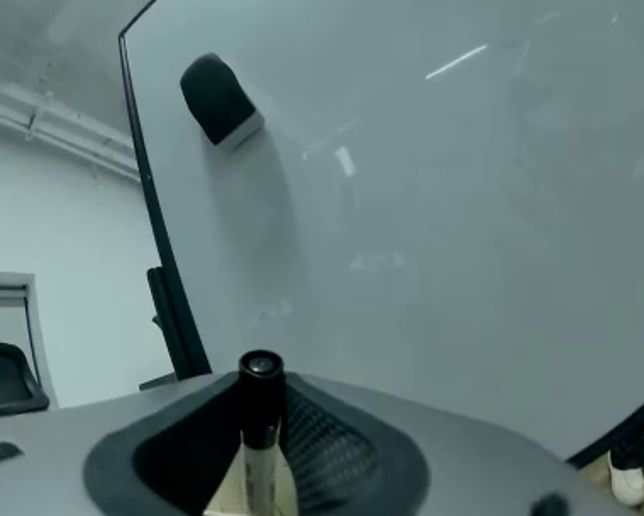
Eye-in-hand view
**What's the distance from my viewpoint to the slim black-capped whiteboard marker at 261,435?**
Roughly 3.8 inches

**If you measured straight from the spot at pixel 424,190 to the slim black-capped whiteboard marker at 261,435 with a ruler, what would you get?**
Roughly 7.1 inches

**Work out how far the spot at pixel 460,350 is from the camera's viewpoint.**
Roughly 6.7 inches

